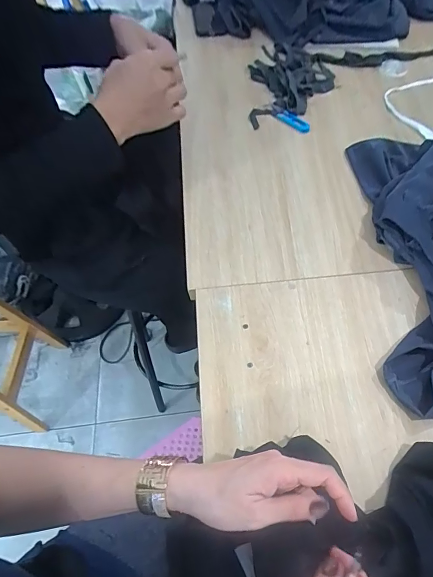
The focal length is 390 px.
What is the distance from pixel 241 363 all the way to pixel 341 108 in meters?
0.65

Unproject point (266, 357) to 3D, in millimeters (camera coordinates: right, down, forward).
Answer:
(74, 107, 559)

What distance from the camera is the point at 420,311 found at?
57.3cm

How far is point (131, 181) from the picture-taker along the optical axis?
0.76 metres

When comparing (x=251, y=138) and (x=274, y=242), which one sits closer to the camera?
(x=274, y=242)

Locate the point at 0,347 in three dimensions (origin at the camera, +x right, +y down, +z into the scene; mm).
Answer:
(-740, 254, 1572)

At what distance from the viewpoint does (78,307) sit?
1583mm

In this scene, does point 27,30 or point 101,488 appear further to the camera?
point 27,30

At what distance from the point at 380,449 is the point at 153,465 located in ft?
0.98

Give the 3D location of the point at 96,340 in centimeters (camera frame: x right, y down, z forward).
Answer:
(-41.4, 22.4, 153.8)

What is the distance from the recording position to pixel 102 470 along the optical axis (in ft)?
1.05

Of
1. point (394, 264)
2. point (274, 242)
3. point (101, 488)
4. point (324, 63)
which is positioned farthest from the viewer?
point (324, 63)

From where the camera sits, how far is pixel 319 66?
0.98 metres

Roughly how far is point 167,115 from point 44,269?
361 mm

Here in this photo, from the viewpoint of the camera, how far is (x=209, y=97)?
940 mm

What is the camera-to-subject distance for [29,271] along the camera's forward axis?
1.68 metres

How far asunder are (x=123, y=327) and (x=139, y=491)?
1280 mm

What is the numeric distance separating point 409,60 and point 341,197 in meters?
0.49

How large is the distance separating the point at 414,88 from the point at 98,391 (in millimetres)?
1257

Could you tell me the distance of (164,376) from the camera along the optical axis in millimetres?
1492

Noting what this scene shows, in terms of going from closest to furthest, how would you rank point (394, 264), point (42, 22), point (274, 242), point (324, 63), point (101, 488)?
point (101, 488) < point (394, 264) < point (274, 242) < point (42, 22) < point (324, 63)

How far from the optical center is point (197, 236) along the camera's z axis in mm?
721

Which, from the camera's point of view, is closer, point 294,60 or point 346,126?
point 346,126
